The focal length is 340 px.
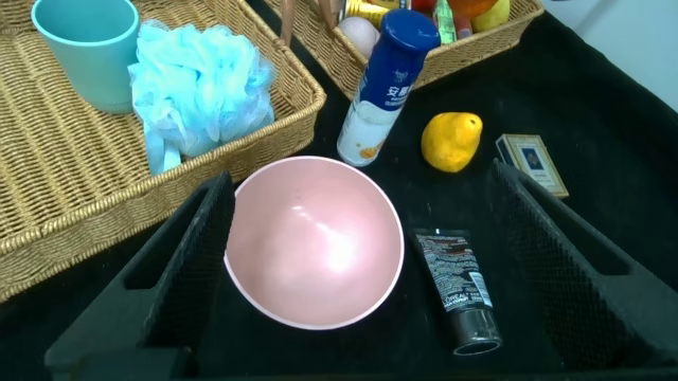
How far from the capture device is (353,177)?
0.317m

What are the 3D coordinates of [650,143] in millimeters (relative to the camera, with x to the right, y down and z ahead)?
(517, -74, 549)

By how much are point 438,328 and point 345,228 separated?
13.2cm

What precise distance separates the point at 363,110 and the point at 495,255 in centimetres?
22.2

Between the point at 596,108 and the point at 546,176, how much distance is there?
23.9 centimetres

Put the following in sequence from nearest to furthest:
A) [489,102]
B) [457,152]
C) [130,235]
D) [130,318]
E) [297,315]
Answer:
[130,318] < [297,315] < [130,235] < [457,152] < [489,102]

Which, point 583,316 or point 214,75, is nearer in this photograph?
point 583,316

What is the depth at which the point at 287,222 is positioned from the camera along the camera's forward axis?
336 mm

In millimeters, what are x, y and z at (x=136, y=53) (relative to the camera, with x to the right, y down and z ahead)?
(-177, -123, 307)

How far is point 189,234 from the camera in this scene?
0.090m

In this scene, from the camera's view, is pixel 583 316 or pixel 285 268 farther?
pixel 285 268

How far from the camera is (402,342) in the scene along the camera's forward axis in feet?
1.039

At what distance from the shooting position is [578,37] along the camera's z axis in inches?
26.56

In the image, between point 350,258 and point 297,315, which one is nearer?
point 297,315

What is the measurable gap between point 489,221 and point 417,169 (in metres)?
0.105

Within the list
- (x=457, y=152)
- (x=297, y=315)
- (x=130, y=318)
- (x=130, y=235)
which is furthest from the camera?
(x=457, y=152)

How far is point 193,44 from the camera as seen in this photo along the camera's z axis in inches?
11.31

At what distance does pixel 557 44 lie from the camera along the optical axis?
64.4cm

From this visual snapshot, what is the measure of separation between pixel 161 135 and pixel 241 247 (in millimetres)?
118

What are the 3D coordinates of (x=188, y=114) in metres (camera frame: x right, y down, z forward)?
(-0.118, -0.061, 0.279)

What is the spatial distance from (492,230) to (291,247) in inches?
9.36

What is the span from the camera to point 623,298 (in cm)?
6.9

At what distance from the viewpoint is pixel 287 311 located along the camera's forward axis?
0.277 meters
